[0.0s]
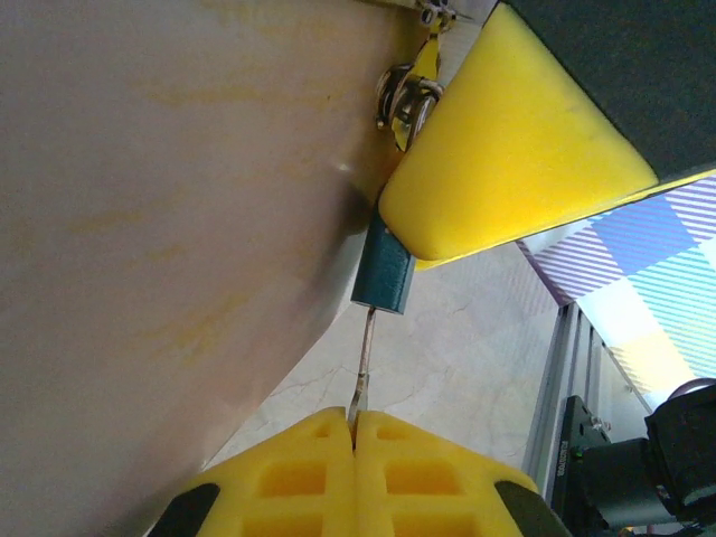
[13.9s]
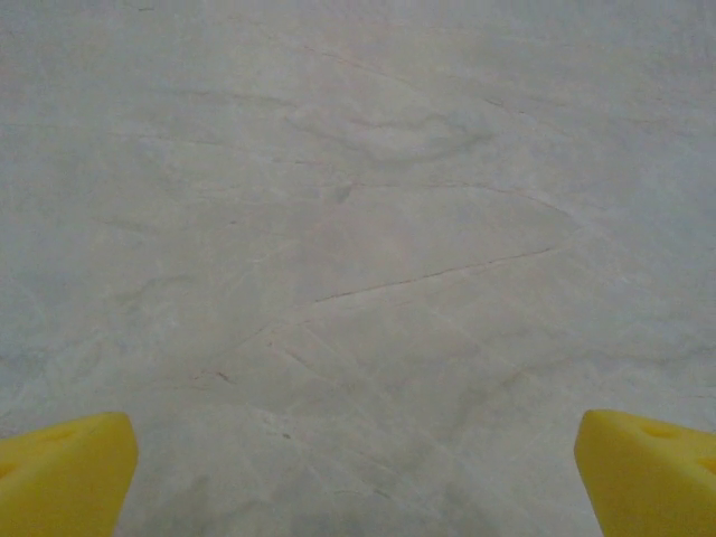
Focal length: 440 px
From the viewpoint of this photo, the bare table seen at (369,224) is 17.8 cm away.
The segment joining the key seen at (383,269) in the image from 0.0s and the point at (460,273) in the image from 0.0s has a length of 35.0 cm.
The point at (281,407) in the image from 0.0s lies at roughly 21.9 cm from the camera.
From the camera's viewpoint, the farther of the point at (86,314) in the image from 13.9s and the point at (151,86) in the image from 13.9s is the point at (151,86) in the image from 13.9s.
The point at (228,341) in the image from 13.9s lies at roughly 14.6 cm from the camera.
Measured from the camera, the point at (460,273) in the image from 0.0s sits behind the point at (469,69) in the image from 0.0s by 35.4 cm.
